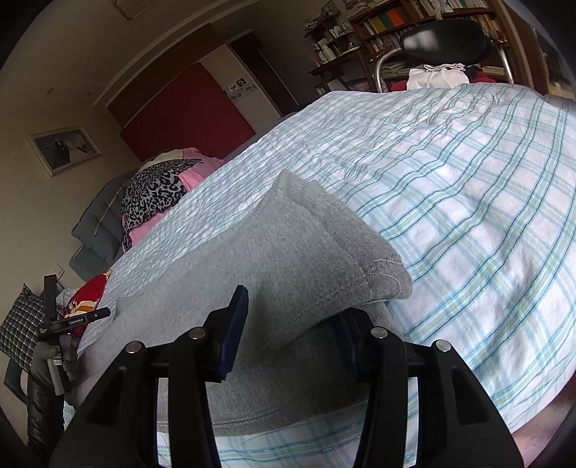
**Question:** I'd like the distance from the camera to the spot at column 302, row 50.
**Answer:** approximately 110.7 inches

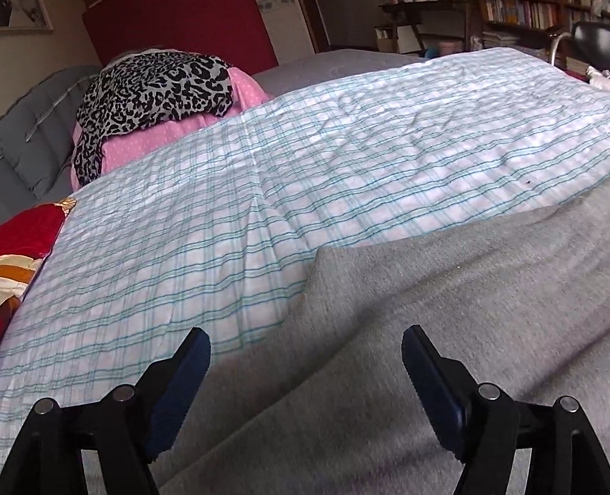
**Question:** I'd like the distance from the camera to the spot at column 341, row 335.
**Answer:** approximately 7.5 inches

